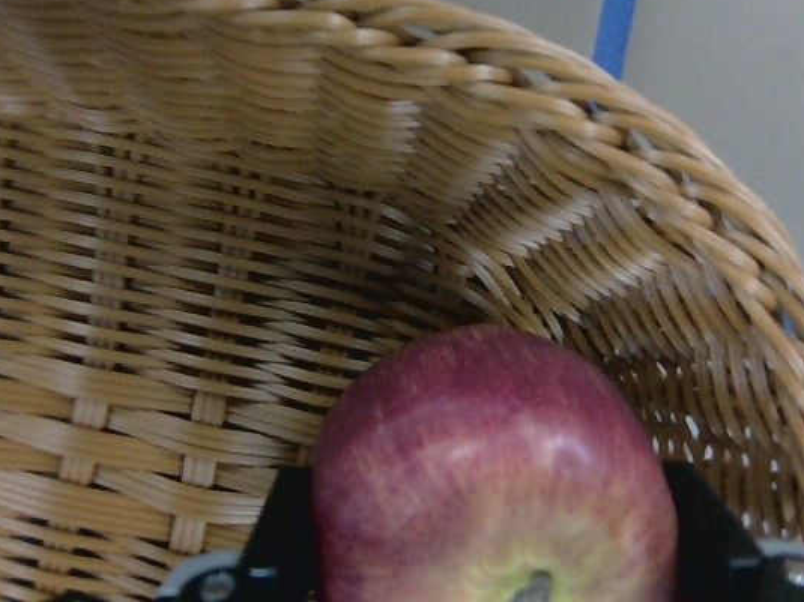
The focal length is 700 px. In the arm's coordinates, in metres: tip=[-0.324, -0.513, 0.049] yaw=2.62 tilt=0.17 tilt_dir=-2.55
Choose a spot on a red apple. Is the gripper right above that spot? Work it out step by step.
Red apple: pixel (490, 473)
Where the gripper would land: (482, 493)
Gap right in the image ≈ -0.003 m
Gap up in the image ≈ 0.015 m
Image right, in the arm's axes = (cos(yaw), sin(yaw)) = (cos(2.62), sin(2.62)) = (-0.867, 0.498)
Image up, in the arm's axes = (-sin(yaw), cos(yaw)) = (-0.498, -0.867)
Move = gap right * image right + gap up * image up = -0.003 * (-0.867, 0.498) + 0.015 * (-0.498, -0.867) = (-0.005, -0.014) m
New position = tip + move = (-0.324, -0.513) + (-0.005, -0.014) = (-0.329, -0.527) m
Distance to move = sqrt((-0.005)^2 + (-0.014)^2) = 0.015 m
Lined up (within 0.02 m)? 0.015 < 0.02, so yes
